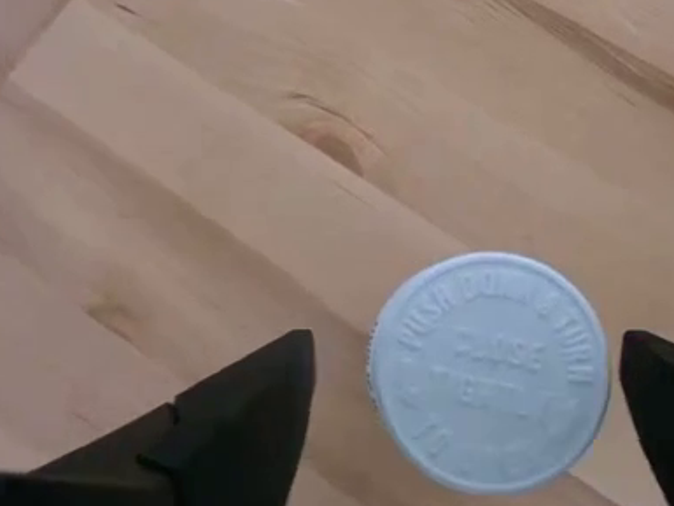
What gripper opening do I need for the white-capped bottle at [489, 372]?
4.2cm
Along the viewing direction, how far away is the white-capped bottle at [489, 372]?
10.0cm
